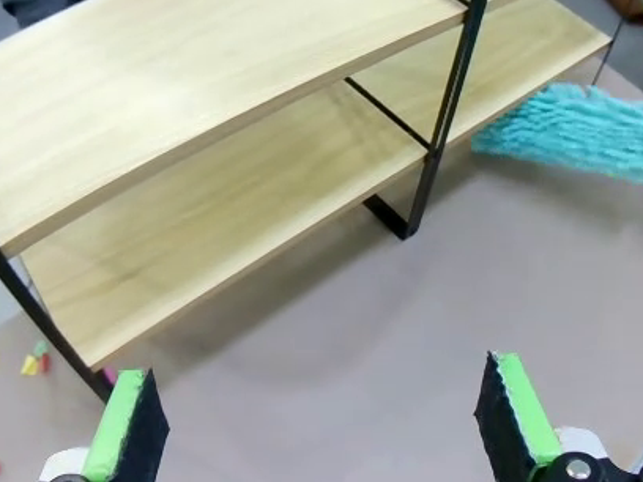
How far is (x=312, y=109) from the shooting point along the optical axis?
61.2cm

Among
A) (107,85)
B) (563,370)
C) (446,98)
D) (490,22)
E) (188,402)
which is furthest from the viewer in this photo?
(490,22)

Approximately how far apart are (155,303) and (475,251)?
1.369 ft

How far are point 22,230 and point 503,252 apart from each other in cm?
58.6

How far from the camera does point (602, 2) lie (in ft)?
8.872

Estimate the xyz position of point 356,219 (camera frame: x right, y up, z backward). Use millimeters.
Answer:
(46, 27, -733)

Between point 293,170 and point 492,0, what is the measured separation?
9.82 inches

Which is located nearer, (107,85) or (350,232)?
(107,85)

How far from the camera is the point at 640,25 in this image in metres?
2.669

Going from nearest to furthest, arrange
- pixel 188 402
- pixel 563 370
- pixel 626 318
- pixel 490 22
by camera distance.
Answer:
pixel 188 402 → pixel 563 370 → pixel 626 318 → pixel 490 22

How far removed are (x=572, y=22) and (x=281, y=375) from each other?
642mm

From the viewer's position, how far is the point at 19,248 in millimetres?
297

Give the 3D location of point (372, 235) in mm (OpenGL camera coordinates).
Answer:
(65, 7, -719)

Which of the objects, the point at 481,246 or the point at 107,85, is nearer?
the point at 107,85

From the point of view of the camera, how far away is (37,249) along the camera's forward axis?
498 mm

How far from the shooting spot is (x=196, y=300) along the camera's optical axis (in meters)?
0.479

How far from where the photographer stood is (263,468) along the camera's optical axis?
55.4cm

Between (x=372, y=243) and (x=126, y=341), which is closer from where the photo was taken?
(x=126, y=341)

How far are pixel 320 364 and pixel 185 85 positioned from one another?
14.35 inches

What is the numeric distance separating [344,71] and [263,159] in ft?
0.647

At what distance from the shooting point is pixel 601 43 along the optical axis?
72.8 centimetres

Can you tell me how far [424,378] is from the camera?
2.026 ft

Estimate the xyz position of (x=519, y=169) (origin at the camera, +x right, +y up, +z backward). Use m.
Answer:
(0.289, 0.104, -0.798)
